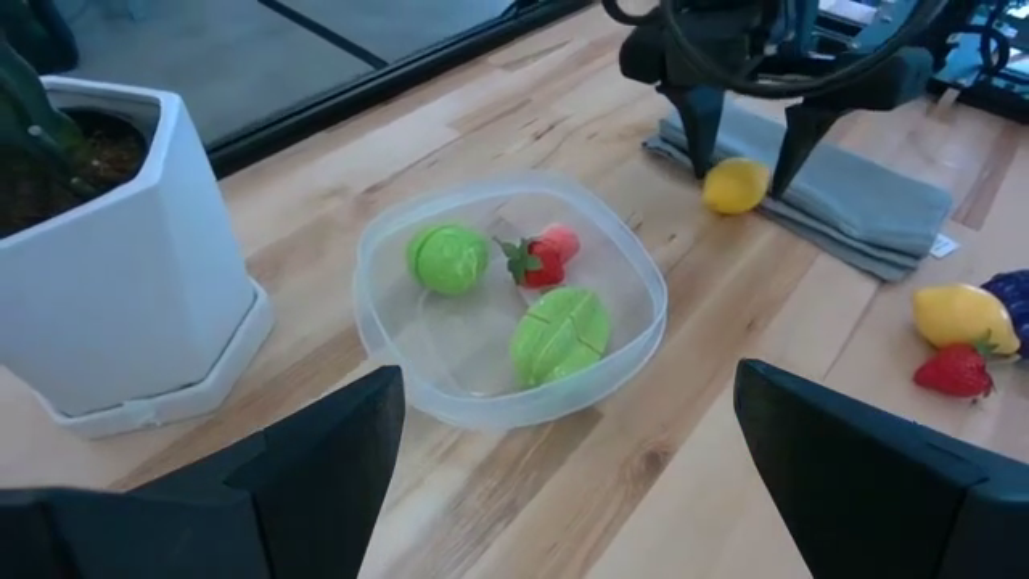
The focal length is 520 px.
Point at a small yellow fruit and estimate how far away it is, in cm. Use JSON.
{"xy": [737, 177], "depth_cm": 40.3}
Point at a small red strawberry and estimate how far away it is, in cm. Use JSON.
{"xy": [952, 375], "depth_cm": 31.2}
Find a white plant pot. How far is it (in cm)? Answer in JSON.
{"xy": [137, 307], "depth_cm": 23.8}
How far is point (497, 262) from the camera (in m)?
0.376
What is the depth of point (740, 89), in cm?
31.0
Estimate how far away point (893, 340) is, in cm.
35.0
